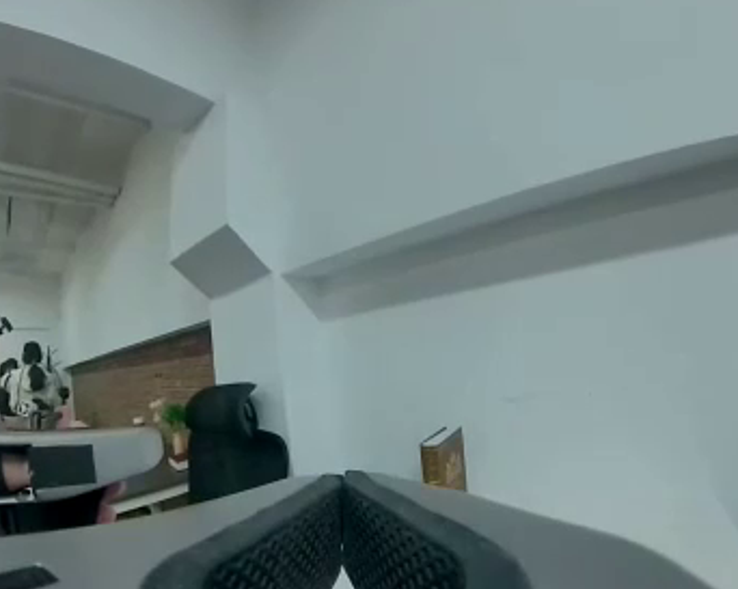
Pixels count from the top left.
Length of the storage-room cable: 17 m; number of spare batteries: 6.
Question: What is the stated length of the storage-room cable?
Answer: 17 m

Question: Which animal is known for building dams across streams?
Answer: The beaver

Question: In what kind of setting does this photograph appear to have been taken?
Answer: An indoor room with white walls

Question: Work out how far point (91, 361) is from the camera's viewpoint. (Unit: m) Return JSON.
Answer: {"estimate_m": 2.716}

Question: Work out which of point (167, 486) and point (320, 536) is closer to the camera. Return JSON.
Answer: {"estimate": "point (320, 536)"}

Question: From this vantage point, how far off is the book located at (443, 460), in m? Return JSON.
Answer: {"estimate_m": 0.674}

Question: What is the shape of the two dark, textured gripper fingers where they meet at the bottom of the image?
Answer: The two fingers taper towards each other and form a pointed, wedge-like shape.

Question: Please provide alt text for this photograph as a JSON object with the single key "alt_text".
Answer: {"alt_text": "A view past two dark, textured gripper fingers towards a white wall, with a black chair to the left."}

